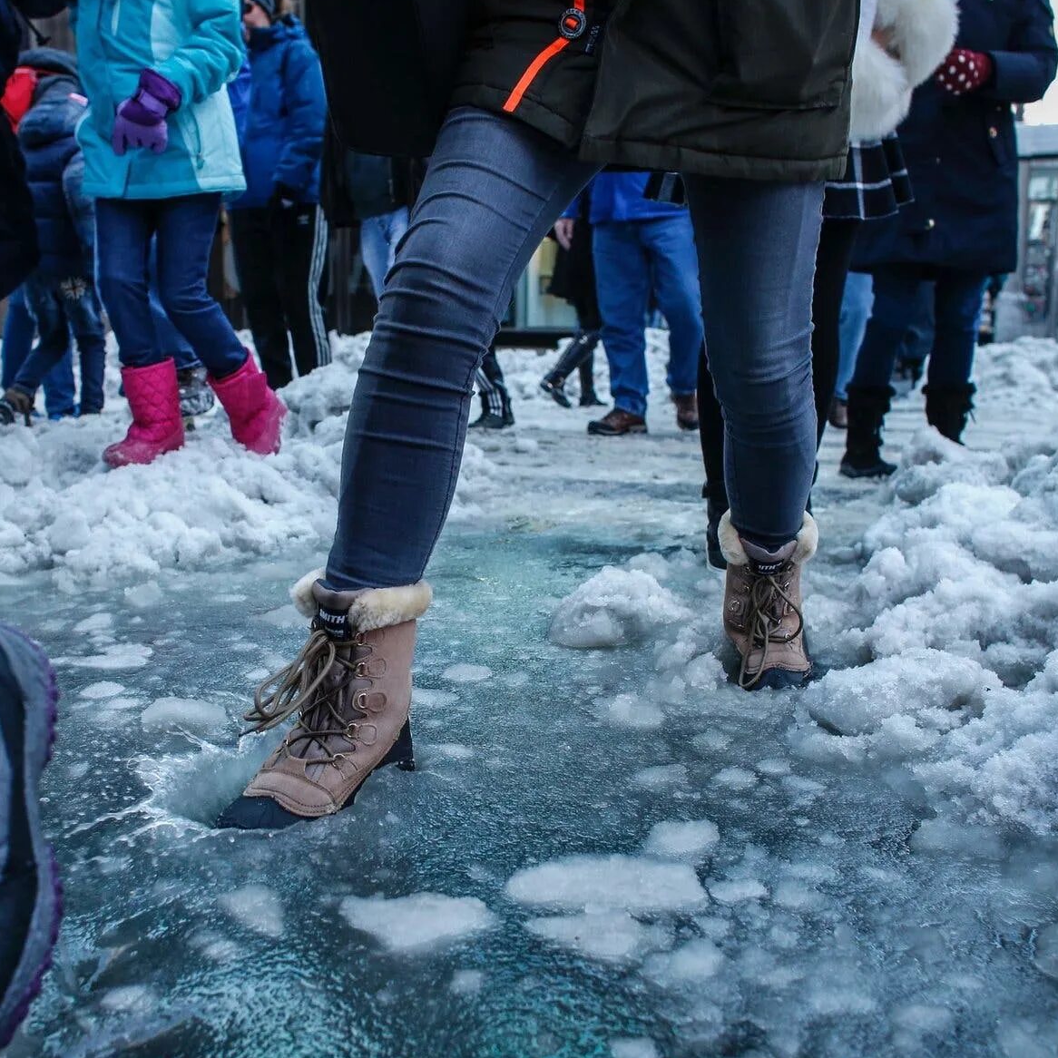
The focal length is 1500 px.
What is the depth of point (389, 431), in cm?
131.2
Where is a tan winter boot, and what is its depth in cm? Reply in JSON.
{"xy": [336, 705], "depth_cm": 132.9}
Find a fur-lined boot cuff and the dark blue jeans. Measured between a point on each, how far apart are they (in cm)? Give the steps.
Fur-lined boot cuff: at (361, 604), depth: about 130.7 cm
Dark blue jeans: at (475, 295), depth: about 130.9 cm
Gap across the image: about 28.9 cm
Depth gap = 130.9 - 130.7 = 0.2 cm
Total distance = sqrt(gap across the image^2 + depth gap^2) = sqrt(28.9^2 + 0.2^2) = 28.9 cm
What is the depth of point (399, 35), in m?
1.31
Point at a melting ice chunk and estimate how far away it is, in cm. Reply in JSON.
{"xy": [611, 885], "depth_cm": 119.8}
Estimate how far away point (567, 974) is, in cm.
107.6
